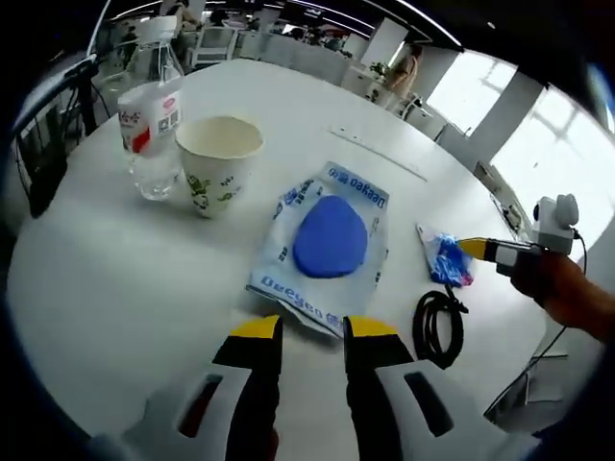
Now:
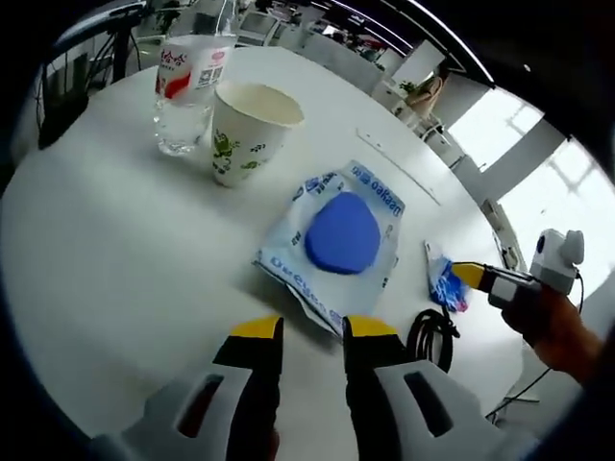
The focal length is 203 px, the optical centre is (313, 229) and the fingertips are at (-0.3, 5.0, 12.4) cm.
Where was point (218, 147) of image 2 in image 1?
[193, 187]
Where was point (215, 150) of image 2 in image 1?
[191, 190]
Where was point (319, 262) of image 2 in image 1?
[309, 271]
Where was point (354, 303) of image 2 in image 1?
[349, 304]
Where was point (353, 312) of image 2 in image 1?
[350, 312]
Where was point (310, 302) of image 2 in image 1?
[304, 312]
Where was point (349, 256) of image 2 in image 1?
[338, 259]
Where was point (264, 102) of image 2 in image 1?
[223, 136]
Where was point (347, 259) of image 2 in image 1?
[336, 263]
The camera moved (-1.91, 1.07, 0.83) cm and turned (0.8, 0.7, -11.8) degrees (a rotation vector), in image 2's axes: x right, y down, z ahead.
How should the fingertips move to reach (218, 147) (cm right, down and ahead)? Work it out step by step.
Same point in image 1: (193, 187)
Lens distortion: too large to triangulate
Depth ≈ 13.5 cm
Right of the camera ≈ -7.3 cm
Down from the camera ≈ -6.3 cm
From the fingertips = (right, down, depth) − fingertips = (-7.3, -6.3, 13.5) − (-0.3, 5.0, 12.4) = (-7.0, -11.3, 1.1) cm
Between the fingers? no
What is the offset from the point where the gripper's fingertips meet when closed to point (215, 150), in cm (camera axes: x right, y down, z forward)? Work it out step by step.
Same point in image 1: (191, 190)
Lens distortion: too large to triangulate
Depth ≈ 14.0 cm
Right of the camera ≈ -7.8 cm
Down from the camera ≈ -6.3 cm
From the fingertips = (right, down, depth) − fingertips = (-7.8, -6.3, 14.0) − (-0.3, 5.0, 12.4) = (-7.5, -11.3, 1.6) cm
Between the fingers? no
